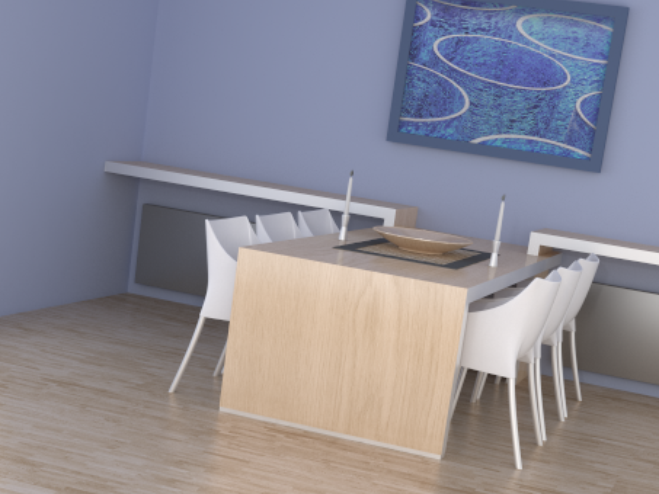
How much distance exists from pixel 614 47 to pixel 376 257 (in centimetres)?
222

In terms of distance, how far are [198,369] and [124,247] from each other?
2055 mm

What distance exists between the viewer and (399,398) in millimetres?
5283

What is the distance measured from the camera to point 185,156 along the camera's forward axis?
8112 millimetres

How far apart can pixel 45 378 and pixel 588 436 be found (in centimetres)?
252

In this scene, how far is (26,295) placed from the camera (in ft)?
23.6

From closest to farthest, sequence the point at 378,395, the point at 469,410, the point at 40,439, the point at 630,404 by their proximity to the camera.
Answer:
the point at 40,439, the point at 378,395, the point at 469,410, the point at 630,404

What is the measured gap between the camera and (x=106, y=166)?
778 cm

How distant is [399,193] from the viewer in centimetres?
767

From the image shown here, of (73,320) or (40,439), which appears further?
(73,320)

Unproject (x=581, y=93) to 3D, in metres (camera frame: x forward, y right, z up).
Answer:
(7.21, 1.39, 0.84)

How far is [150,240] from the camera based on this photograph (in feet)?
26.7

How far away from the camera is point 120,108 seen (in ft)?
25.8

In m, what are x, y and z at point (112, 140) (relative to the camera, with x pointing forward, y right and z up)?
(7.83, -1.29, 0.63)

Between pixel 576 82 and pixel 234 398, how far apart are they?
2907 mm

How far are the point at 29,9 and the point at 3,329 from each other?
1652 mm

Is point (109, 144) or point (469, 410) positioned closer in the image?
point (469, 410)

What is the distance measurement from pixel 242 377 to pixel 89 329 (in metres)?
1.71

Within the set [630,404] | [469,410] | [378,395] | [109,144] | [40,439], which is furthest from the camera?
[109,144]

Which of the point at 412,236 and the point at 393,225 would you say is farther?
the point at 393,225

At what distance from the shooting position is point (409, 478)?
4902 mm

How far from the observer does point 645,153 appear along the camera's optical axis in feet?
23.6

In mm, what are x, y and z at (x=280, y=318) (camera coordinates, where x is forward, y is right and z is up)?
(5436, -208, -305)
